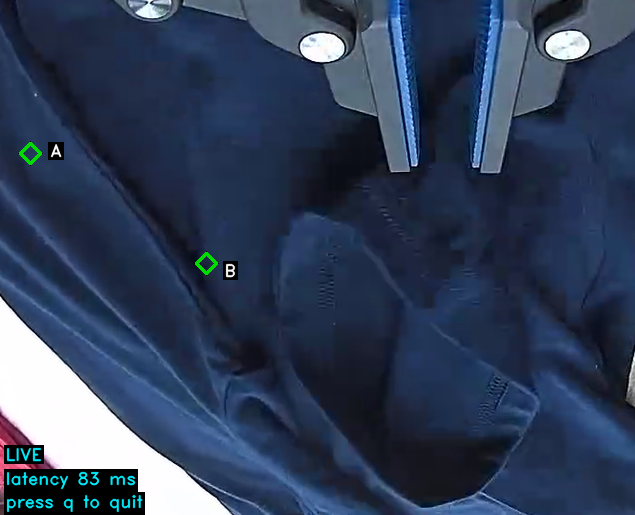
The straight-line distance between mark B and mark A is 8.4 cm.
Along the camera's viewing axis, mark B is 20.6 cm out.
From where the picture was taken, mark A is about 19.5 cm away.
